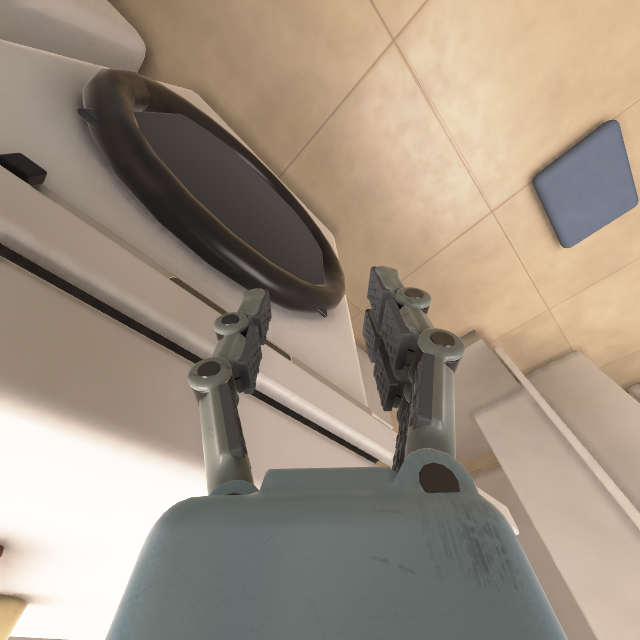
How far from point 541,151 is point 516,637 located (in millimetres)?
1216

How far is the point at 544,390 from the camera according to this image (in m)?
1.37

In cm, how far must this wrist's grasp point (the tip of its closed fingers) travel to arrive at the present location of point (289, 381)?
9.5

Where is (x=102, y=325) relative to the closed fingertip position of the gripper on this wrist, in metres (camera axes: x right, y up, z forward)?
(-0.117, -0.008, 0.003)

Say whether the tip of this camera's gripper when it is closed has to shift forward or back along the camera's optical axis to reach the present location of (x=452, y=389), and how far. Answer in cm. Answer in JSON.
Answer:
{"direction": "back", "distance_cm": 6.3}

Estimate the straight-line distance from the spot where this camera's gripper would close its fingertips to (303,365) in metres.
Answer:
0.18

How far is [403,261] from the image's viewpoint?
1075mm

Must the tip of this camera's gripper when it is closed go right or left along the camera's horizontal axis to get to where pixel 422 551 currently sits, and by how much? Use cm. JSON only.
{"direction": "right", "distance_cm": 1.7}

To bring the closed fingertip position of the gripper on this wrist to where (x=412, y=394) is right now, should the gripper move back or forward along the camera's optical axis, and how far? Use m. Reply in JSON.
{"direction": "back", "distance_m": 0.061}

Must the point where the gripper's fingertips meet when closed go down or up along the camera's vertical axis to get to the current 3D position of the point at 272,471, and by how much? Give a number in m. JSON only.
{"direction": "down", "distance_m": 0.038}

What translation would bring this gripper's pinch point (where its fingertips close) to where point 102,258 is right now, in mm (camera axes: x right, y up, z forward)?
(-126, 31, 14)

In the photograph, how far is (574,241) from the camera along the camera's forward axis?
998 millimetres

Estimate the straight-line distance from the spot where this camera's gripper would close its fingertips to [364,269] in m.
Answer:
0.98

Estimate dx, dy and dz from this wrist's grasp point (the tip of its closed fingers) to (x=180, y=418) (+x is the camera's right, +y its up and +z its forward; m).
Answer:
(-0.076, -0.059, 0.004)

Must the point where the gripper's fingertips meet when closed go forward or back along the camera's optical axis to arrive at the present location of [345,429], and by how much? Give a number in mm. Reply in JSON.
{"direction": "forward", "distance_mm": 95}

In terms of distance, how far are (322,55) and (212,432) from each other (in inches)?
38.42

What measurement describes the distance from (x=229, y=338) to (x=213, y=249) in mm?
215

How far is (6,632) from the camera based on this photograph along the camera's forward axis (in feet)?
0.83

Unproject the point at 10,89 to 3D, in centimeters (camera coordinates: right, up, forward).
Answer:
(-27.6, 20.6, 24.4)

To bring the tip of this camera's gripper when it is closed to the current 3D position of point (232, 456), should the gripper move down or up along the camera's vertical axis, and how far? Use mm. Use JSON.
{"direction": "down", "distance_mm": 42}
